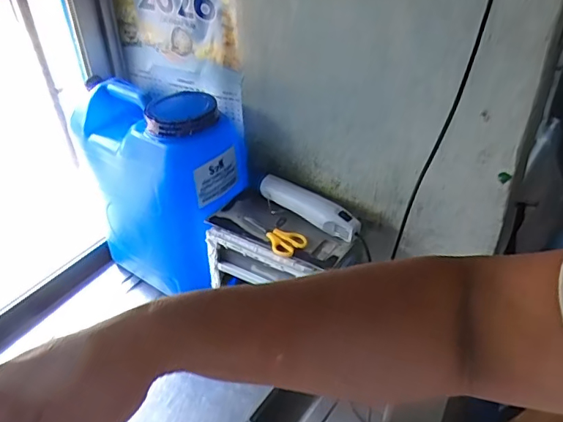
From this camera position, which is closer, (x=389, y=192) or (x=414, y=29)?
(x=414, y=29)

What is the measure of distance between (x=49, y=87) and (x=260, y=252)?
1046 millimetres

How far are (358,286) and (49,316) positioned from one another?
96.6cm

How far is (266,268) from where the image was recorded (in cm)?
80.5

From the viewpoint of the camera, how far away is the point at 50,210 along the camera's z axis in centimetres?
176.7

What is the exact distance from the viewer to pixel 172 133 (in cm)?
81.4

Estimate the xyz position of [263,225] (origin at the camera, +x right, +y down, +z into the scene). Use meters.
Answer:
(-0.031, 0.026, 0.873)

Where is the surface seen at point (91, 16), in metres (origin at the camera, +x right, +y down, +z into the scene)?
(-0.375, -0.385, 0.987)

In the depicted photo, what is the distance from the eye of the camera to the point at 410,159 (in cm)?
77.6

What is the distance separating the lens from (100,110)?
963 mm

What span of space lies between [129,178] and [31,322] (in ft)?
1.38

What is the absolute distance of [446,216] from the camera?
2.512 ft

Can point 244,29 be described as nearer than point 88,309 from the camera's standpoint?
Yes

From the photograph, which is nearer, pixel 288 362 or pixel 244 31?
pixel 288 362

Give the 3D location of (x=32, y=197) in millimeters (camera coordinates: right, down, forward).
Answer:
(-874, -49, 1741)

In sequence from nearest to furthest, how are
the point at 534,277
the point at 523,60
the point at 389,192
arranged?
the point at 534,277, the point at 523,60, the point at 389,192

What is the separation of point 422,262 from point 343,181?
1.671ft

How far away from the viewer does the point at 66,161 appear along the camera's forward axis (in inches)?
65.94

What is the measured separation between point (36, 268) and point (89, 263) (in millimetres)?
849

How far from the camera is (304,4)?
0.77 meters

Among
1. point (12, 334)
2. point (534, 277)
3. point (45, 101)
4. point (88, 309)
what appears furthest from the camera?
point (45, 101)

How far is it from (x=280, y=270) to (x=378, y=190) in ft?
0.67

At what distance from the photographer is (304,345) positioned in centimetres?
31.3
